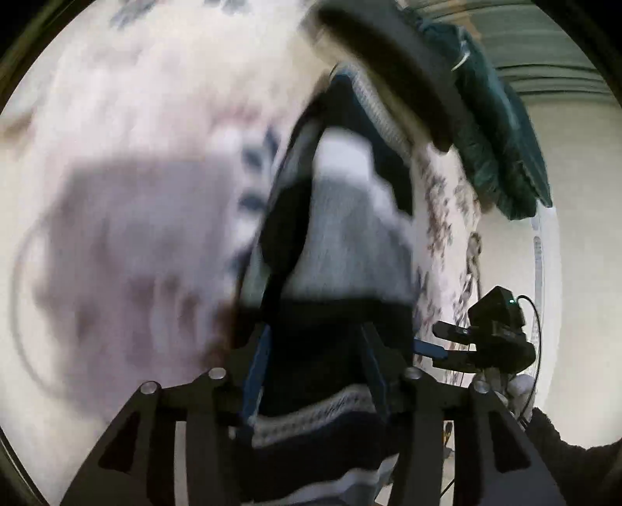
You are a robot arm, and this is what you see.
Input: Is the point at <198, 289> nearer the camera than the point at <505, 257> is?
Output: Yes
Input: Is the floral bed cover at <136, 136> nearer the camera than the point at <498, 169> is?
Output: Yes
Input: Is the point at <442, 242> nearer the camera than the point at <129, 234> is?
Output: No
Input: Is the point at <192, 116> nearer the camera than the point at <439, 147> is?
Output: Yes
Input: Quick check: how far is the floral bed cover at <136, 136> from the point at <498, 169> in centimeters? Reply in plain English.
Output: 92.0 cm
